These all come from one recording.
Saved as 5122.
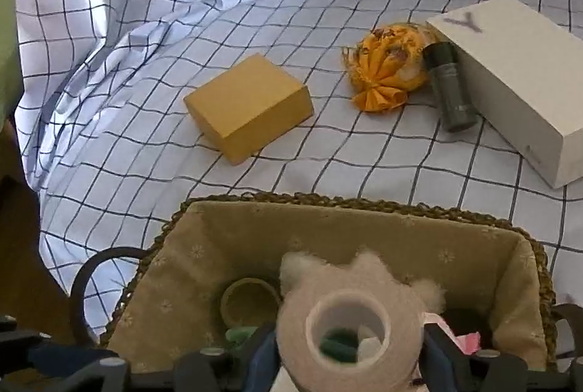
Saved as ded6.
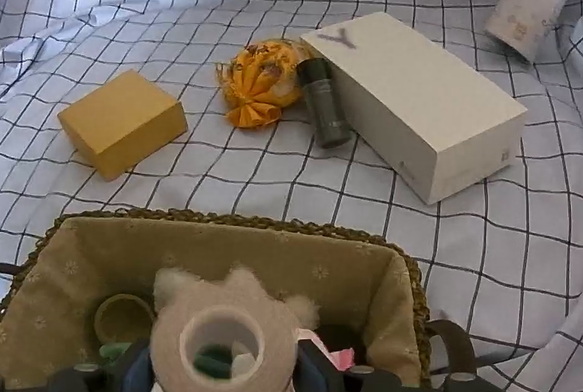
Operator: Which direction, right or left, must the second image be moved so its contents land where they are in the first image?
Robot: right
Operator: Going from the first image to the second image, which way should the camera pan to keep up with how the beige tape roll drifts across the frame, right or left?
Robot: left
